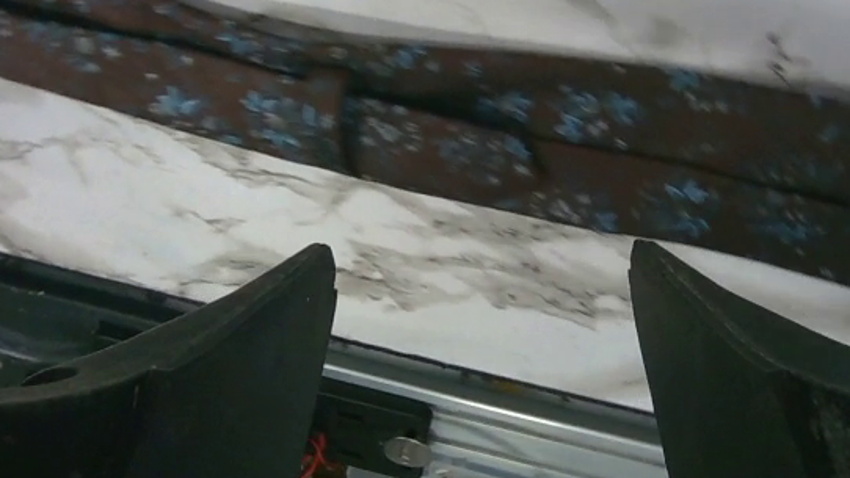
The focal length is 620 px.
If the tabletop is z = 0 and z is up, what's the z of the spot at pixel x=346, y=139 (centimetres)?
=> 1.7
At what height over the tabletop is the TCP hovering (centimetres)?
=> 8.5
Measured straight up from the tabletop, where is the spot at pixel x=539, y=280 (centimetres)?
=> 0.0
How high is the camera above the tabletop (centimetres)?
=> 19.3
